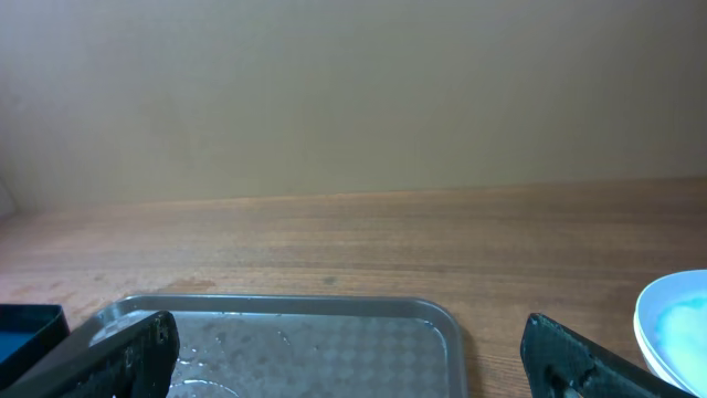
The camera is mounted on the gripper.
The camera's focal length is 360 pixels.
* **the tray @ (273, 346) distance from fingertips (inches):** 10.9
